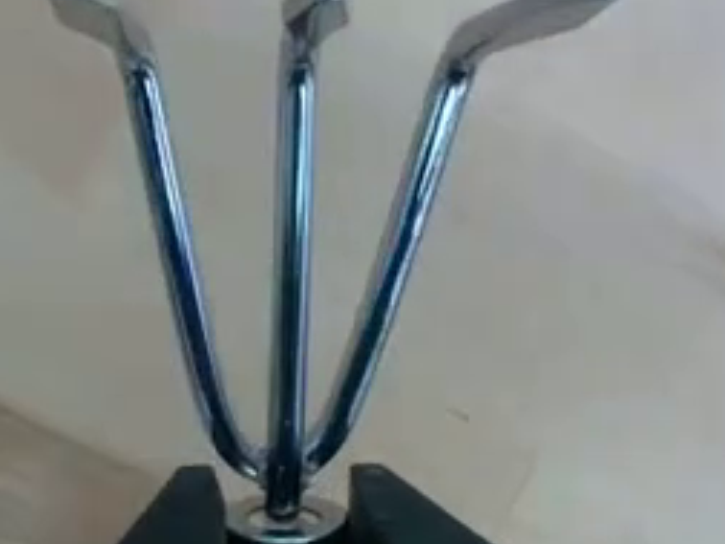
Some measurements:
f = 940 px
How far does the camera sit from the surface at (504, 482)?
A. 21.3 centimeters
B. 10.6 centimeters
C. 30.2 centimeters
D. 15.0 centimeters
D.
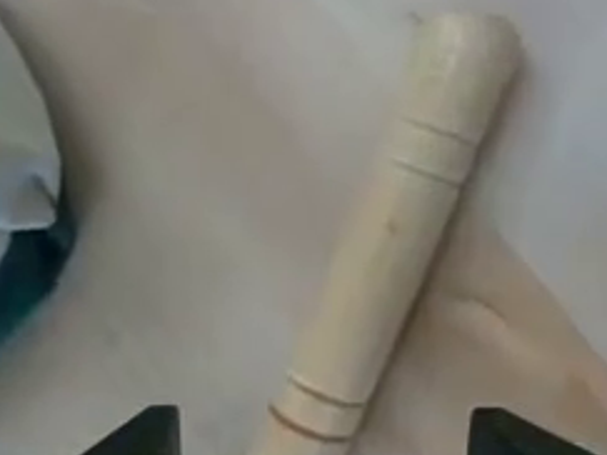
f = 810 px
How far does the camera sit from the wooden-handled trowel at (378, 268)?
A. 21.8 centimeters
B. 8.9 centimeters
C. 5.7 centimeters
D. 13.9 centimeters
D.
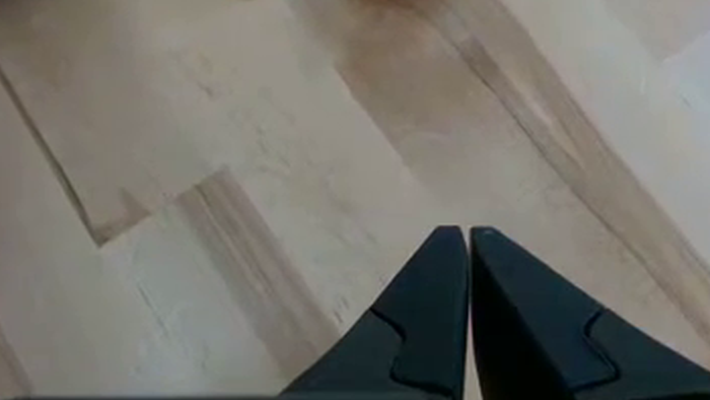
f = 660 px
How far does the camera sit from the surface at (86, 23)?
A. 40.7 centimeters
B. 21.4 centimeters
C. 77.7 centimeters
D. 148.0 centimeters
B.
